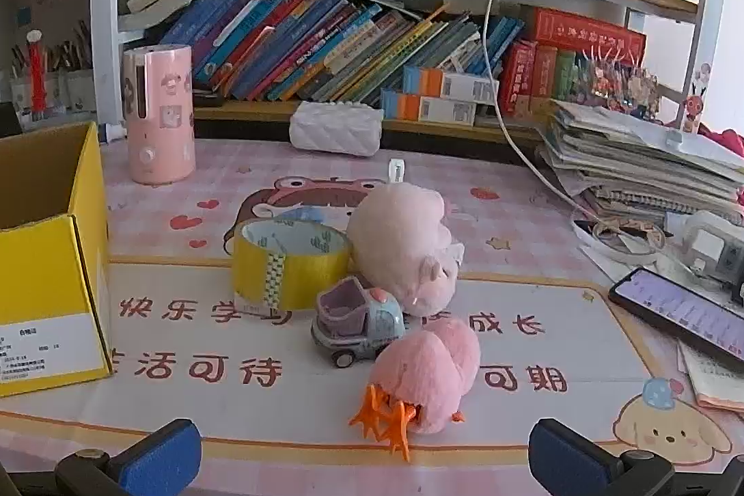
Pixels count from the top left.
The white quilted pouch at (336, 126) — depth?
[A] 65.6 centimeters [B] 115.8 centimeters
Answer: A
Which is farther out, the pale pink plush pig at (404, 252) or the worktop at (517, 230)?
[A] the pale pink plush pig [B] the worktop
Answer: B
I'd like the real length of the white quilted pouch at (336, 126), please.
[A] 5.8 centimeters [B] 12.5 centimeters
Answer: B
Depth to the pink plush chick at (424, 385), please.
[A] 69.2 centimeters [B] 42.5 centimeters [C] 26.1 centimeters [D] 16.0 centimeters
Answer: C
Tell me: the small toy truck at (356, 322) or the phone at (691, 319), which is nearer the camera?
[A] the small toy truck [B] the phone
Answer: A
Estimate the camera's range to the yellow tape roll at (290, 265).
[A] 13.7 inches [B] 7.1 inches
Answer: A
